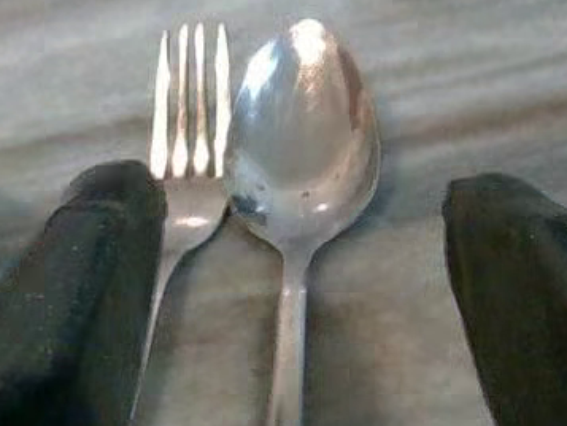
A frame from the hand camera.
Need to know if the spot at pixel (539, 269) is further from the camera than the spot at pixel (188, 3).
No.
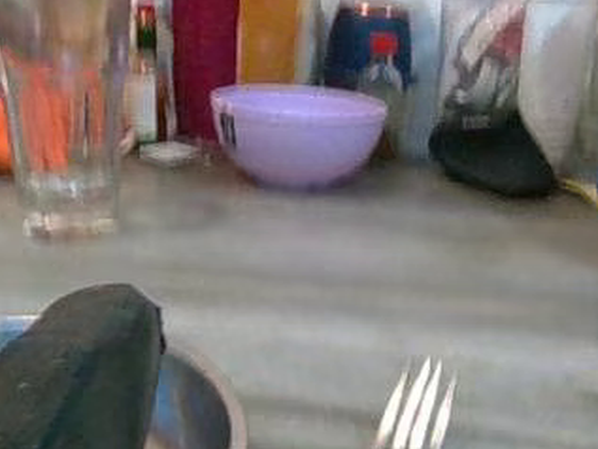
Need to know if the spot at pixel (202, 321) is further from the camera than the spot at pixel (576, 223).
No.
